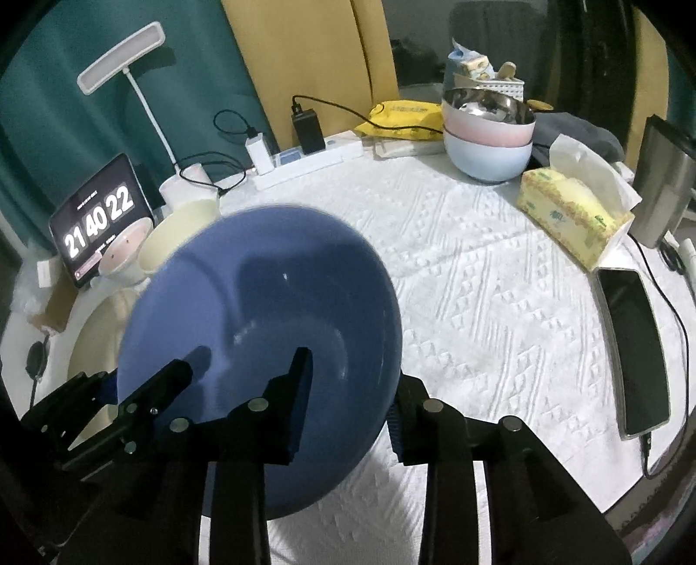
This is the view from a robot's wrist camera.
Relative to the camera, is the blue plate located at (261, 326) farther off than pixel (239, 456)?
yes
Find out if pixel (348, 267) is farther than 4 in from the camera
yes
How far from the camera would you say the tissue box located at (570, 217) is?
7.1 in
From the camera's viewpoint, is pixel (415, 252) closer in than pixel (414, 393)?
no
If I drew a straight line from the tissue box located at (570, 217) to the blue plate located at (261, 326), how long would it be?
11.4 in
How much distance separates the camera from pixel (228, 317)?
7.1 in
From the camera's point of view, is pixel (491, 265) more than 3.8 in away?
yes
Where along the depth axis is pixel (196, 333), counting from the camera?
6.6 in
